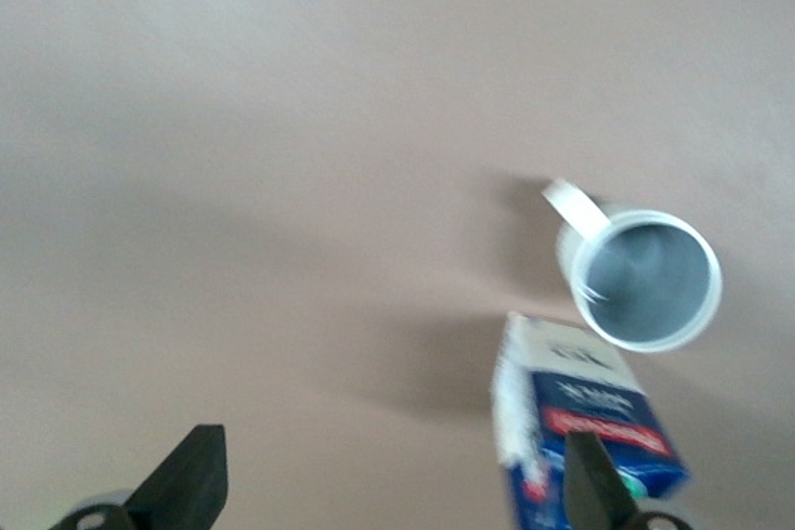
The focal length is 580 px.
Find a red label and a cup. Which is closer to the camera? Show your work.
Red label: at (638, 434), depth ≈ 28.9 cm
Cup: at (644, 275), depth ≈ 42.8 cm
Compare the depths: 28.9 < 42.8
Answer: red label
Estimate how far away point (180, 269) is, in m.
0.46
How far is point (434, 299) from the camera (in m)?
0.45
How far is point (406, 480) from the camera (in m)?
0.48
